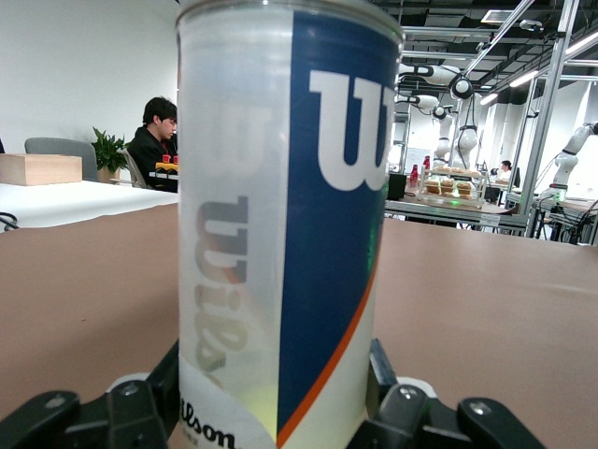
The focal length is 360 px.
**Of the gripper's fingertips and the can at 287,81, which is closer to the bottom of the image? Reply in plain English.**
The gripper's fingertips are closer to the bottom edge than the can at 287,81.

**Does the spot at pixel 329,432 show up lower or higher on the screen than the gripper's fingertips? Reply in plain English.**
In the image, the spot at pixel 329,432 appears lower than the gripper's fingertips.

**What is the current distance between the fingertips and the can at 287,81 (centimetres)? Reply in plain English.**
The gap is 12.6 centimetres.

